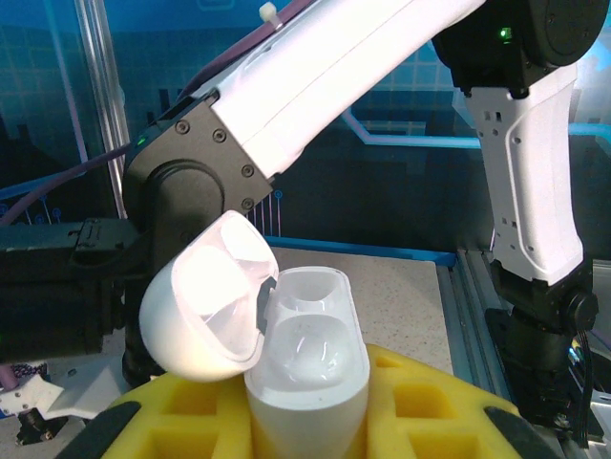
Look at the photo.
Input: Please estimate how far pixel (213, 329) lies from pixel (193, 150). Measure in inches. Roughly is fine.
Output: 5 inches
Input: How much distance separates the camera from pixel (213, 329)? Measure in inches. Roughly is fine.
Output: 2 inches
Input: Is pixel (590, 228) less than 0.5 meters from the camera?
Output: no
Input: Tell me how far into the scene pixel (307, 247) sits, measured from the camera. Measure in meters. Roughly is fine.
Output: 0.78 meters
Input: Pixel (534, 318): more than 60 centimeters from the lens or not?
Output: no
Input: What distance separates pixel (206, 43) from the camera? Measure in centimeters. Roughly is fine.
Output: 70 centimeters
